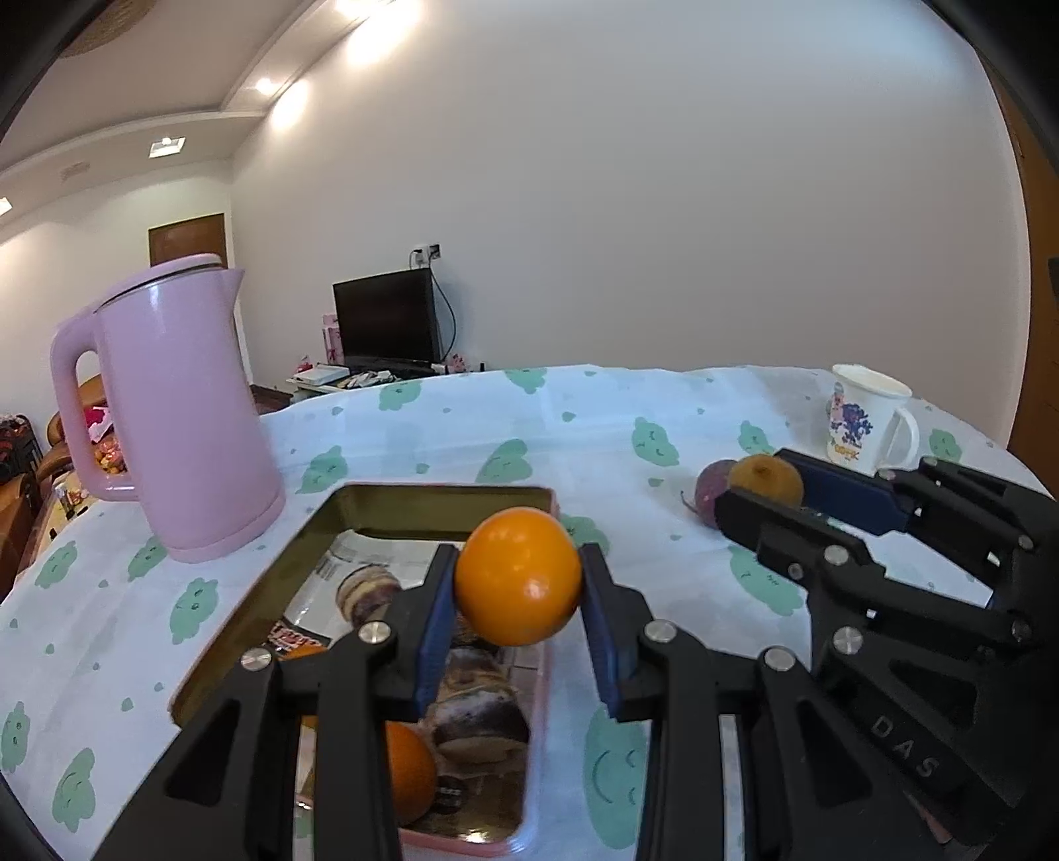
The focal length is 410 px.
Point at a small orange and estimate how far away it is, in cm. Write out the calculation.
Pixel: (520, 563)
Edge pixels: (463, 614), (572, 541)
Apparent size = sqrt((572 - 463)^2 + (614 - 541)^2) = 131 px
Real size: about 3.4 cm
Distance = focal length * real size / apparent size = 410 * 3.4 / 131 = 10.6 cm
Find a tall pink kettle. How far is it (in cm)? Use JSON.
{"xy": [204, 476], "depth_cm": 23.5}
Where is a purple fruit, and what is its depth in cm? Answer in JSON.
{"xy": [711, 482], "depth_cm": 25.3}
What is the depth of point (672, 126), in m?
0.94
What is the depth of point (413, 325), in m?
1.73
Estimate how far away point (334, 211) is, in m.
1.94
